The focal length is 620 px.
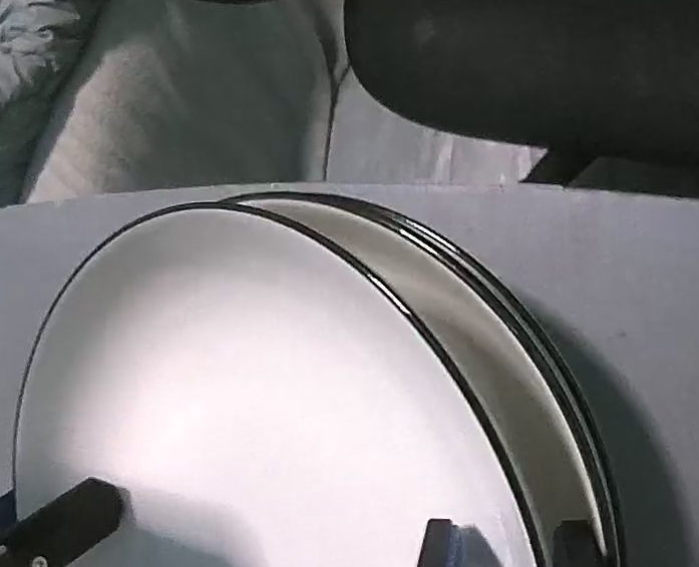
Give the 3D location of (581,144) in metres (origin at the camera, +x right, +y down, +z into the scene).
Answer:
(0.151, -0.098, 0.391)

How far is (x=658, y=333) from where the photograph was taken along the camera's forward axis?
12.9 centimetres

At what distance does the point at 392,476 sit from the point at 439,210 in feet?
0.228

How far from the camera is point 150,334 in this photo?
0.165 metres

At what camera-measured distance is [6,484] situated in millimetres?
297

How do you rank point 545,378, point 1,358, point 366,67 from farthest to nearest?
point 366,67, point 1,358, point 545,378

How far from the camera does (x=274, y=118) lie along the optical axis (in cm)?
95.3

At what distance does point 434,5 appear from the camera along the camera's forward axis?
42.6 centimetres

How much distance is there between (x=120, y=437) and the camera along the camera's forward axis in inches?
6.98

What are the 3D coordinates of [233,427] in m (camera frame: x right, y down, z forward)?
(-0.032, 0.037, 0.160)

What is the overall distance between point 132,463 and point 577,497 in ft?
0.433

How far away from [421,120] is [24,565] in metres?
0.403

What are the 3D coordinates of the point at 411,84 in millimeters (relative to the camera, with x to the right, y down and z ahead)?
(40, -150, 447)

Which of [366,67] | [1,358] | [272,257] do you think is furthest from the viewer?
[366,67]

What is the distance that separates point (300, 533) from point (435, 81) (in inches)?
14.14

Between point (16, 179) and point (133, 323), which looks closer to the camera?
point (133, 323)

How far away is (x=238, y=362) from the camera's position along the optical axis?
0.156 m

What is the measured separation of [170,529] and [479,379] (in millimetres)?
115

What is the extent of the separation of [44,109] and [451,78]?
1.842 ft

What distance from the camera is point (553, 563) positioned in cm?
9.8

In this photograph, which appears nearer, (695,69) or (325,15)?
(695,69)

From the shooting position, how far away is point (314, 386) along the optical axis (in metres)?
0.145

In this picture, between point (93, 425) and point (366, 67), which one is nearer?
point (93, 425)
